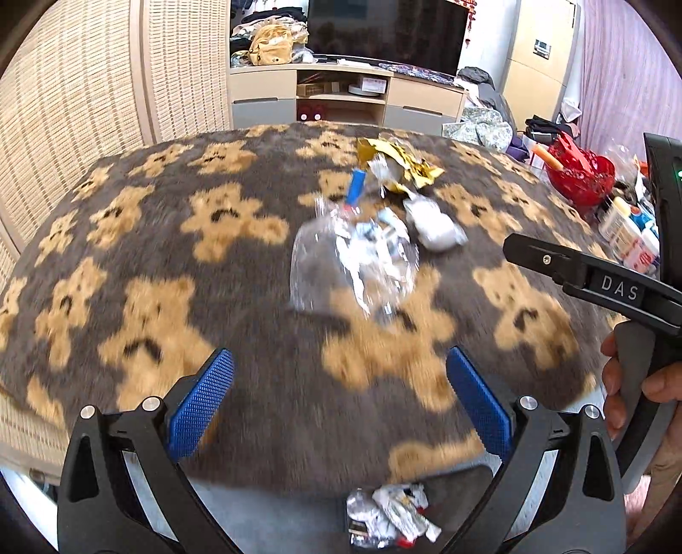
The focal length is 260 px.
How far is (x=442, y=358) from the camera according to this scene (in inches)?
6.63

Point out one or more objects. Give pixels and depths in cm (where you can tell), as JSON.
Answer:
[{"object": "small blue tube", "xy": [354, 185], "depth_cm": 25.9}, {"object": "clear plastic bag", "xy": [341, 264]}, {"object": "gold foil wrapper", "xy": [403, 161], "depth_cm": 26.3}, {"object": "TV cabinet", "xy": [341, 93], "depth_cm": 128.1}, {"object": "crumpled white tissue", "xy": [432, 226], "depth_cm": 21.8}, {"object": "red basket", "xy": [579, 170]}]

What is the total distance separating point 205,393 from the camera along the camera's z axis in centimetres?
8.3

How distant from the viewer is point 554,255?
4.09 inches

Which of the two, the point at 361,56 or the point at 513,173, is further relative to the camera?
the point at 361,56

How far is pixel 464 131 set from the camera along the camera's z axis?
1315mm

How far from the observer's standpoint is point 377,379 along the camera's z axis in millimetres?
156

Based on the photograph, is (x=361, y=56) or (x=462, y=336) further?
(x=361, y=56)

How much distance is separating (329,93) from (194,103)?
92.9 centimetres

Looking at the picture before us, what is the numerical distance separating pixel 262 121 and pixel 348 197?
4.472 feet

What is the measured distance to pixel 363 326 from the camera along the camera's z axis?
7.12 inches

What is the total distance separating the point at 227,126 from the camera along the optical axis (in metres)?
0.89

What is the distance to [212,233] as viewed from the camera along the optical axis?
228 millimetres

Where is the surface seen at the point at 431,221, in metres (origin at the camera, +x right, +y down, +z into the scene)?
(0.079, -0.046, 0.219)

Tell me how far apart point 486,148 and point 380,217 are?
1.620 ft

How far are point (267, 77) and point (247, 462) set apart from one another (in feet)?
5.09

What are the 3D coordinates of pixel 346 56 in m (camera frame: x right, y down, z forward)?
(0.033, -1.400, 1.259)

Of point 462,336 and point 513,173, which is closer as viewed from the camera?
point 462,336
